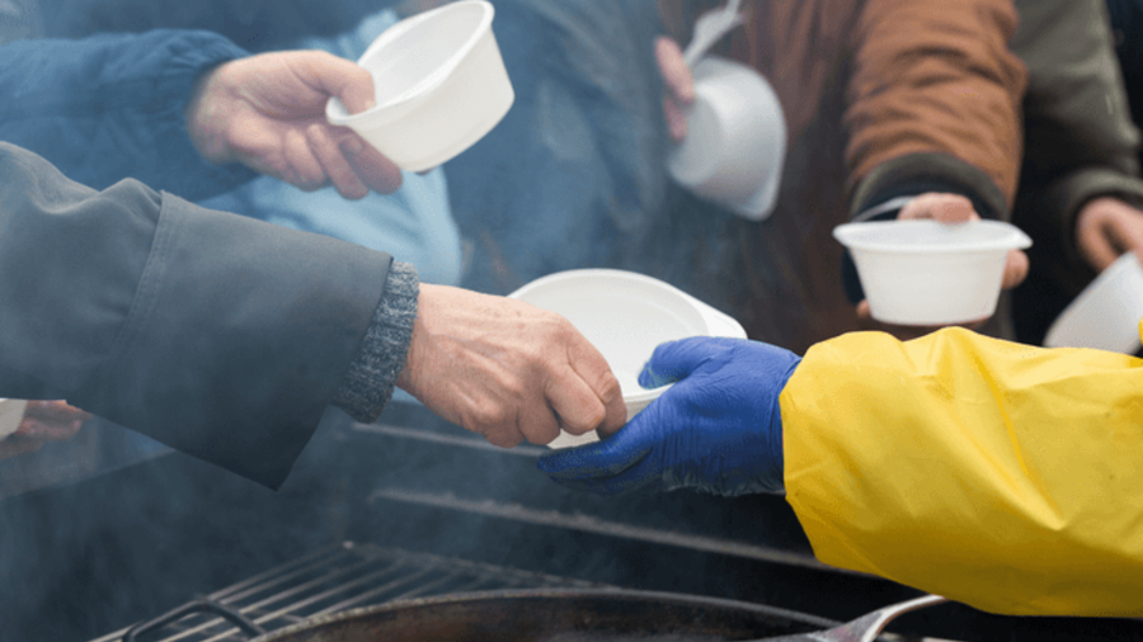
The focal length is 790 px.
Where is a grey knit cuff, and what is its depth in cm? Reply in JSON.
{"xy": [381, 348], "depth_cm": 43.2}
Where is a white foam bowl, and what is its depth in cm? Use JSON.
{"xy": [625, 322], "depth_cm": 56.6}
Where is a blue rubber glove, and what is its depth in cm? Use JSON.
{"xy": [694, 425], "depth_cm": 47.2}
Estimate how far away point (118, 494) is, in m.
0.557
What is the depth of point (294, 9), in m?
0.685
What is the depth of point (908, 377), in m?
0.400
